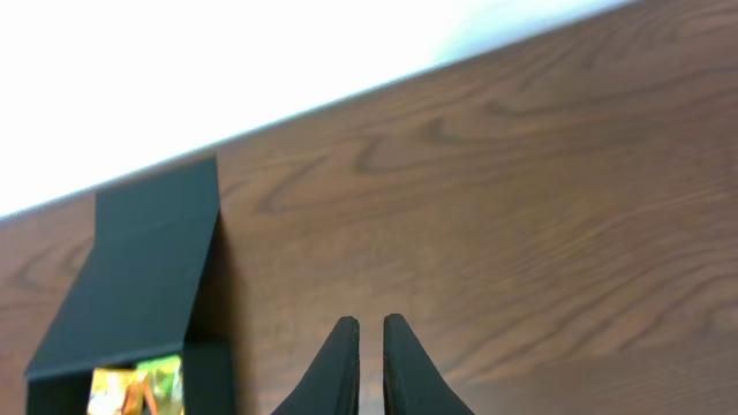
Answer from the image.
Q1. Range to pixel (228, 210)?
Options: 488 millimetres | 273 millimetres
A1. 488 millimetres

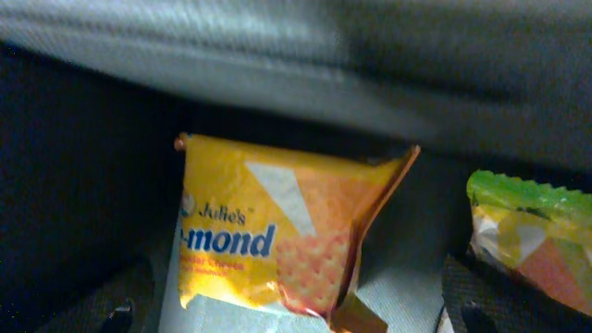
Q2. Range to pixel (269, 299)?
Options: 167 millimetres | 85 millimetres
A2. 85 millimetres

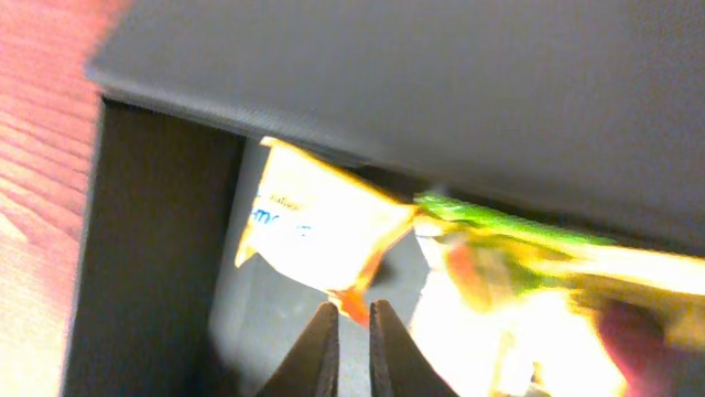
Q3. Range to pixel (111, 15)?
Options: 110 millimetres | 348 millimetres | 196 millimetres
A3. 196 millimetres

